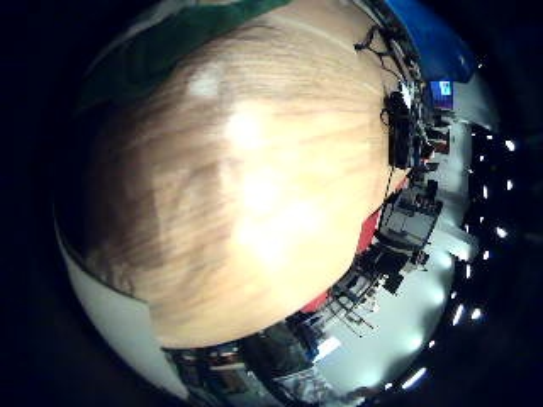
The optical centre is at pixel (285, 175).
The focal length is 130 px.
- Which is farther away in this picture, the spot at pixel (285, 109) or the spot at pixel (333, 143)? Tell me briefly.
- The spot at pixel (333, 143) is deeper.
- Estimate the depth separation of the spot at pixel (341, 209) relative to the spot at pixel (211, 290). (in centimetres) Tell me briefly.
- Depth difference is 4.8 cm.
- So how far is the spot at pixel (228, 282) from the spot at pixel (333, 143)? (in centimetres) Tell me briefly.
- I get 12.8 cm.
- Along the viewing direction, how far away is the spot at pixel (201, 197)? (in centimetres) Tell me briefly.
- The spot at pixel (201, 197) sits about 5.4 cm away.
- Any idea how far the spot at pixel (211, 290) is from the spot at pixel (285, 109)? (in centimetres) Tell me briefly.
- It's about 13.2 cm.
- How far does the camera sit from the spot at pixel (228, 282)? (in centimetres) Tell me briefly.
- I'd estimate 7.3 cm.
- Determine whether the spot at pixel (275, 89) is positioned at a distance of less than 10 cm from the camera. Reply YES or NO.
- YES.
